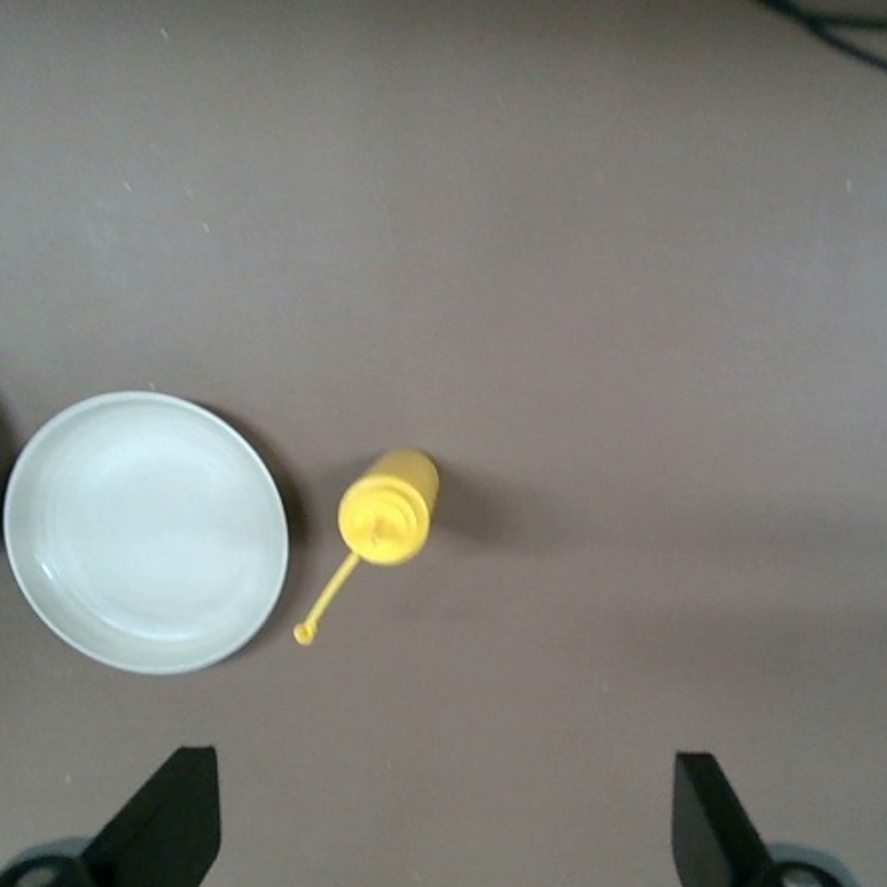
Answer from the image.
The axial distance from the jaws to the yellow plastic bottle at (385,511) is 243 millimeters.
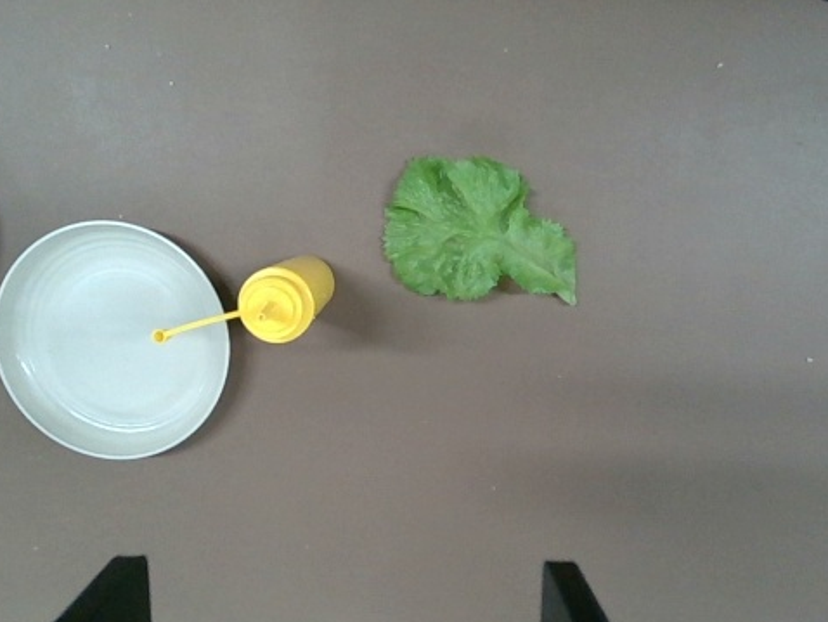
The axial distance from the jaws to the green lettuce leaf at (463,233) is 380 millimeters.
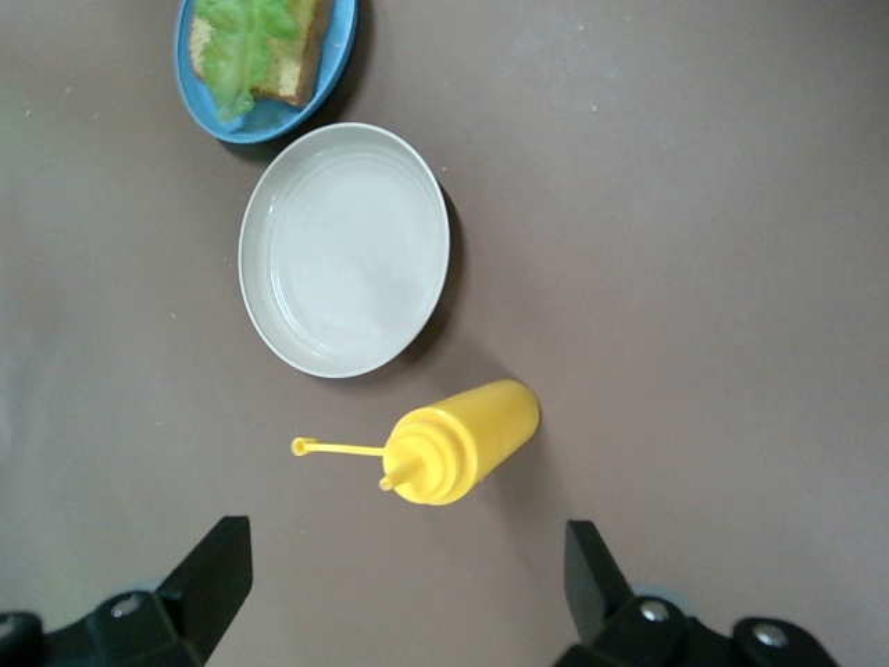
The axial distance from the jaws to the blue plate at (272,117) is 333 millimeters.
